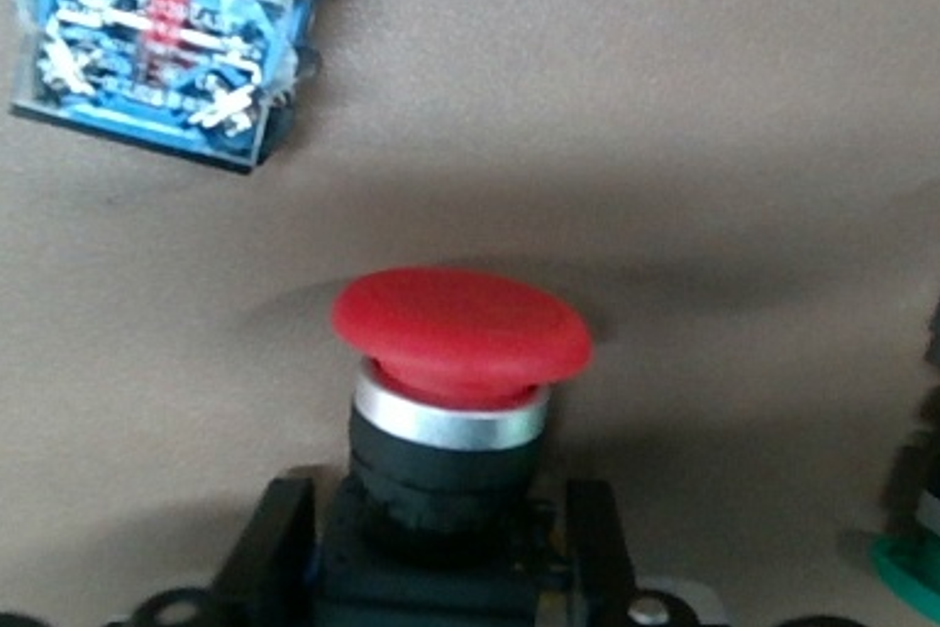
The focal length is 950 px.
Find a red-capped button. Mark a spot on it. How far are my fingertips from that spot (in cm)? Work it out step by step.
Where the fingertips would meet: pixel (436, 534), depth ≈ 16.4 cm
Red-capped button: pixel (465, 337), depth ≈ 13.9 cm
Ahead = object depth - fingertip depth = 13.9 - 16.4 = -2.5 cm
Right of the fingertips ≈ 0.6 cm
Down from the fingertips ≈ -3.9 cm
Total distance = √(ahead² + right² + down²) = √((-2.5)² + 0.6² + (-3.9)²) = 4.7 cm
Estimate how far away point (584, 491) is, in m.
0.154
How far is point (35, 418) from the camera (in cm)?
15.5
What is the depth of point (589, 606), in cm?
12.3
